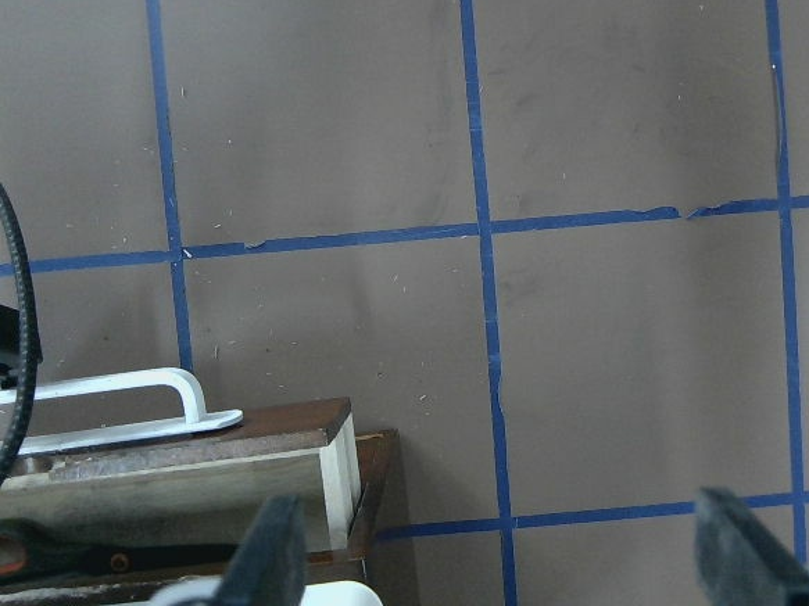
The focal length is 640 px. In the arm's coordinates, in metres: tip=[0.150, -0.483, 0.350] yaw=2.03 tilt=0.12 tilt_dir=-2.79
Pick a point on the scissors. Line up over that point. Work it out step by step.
Scissors: pixel (82, 559)
Going straight down, the gripper lands at: (461, 353)
Error right in the picture: about -0.211 m
Error up in the picture: about -0.089 m
Picture right, in the arm's axes = (cos(yaw), sin(yaw)) = (cos(2.03), sin(2.03)) = (-0.443, 0.896)
Picture up, in the arm's axes = (-sin(yaw), cos(yaw)) = (-0.896, -0.443)
Move = error right * picture right + error up * picture up = -0.211 * (-0.443, 0.896) + (-0.089) * (-0.896, -0.443) = (0.173, -0.150) m
Goal = tip + move = (0.150, -0.483) + (0.173, -0.150) = (0.323, -0.633) m
Distance to move = sqrt(0.173^2 + (-0.150)^2) = 0.229 m
Lined up to begin with (within 0.02 m)? 0.229 >= 0.02, so no
